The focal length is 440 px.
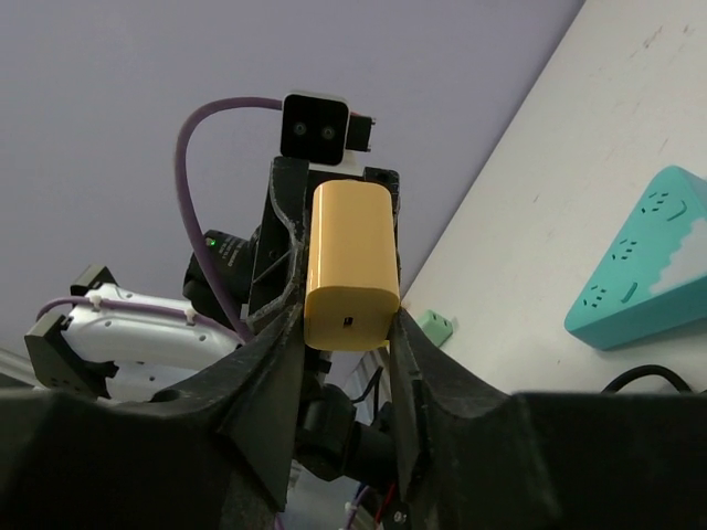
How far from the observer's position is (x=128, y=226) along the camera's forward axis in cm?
70.9

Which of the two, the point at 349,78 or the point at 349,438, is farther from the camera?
the point at 349,78

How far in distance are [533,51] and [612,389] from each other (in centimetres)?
64.2

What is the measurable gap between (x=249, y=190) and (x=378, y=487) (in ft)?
1.605

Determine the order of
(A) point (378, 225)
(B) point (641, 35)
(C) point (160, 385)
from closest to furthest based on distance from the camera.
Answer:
(A) point (378, 225) → (C) point (160, 385) → (B) point (641, 35)

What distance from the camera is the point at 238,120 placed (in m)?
0.697

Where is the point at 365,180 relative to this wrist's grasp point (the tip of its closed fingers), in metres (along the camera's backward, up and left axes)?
(-0.097, 0.065, -0.007)

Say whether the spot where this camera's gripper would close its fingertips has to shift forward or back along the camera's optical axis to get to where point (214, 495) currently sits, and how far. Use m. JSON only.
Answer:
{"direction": "back", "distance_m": 0.087}

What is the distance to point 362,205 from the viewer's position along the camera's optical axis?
0.457ft

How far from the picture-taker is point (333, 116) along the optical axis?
10.62 inches

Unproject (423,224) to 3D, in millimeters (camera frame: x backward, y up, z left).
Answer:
(-777, 68, -110)

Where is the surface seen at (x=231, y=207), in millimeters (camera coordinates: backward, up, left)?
(-727, 93, 219)

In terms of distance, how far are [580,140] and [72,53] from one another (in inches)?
28.66

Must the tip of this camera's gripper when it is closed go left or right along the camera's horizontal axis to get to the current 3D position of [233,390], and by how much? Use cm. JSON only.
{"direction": "left", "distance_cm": 1.8}

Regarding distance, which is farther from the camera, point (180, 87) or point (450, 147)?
point (450, 147)

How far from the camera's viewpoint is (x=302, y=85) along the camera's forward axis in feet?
2.287

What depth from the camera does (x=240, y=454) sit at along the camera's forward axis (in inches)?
2.63

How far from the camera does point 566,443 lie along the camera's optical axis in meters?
0.031

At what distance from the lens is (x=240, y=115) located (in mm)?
696

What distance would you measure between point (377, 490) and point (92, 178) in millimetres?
628

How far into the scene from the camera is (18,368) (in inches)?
28.35

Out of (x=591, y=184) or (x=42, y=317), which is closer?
(x=42, y=317)

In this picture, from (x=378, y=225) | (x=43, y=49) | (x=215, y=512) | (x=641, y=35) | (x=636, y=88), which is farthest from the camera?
(x=43, y=49)

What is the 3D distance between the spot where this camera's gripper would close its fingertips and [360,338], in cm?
1.1

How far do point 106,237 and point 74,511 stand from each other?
78.4cm

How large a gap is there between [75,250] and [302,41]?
0.500m

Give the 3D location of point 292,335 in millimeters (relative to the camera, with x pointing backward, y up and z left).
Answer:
(-117, -20, 19)
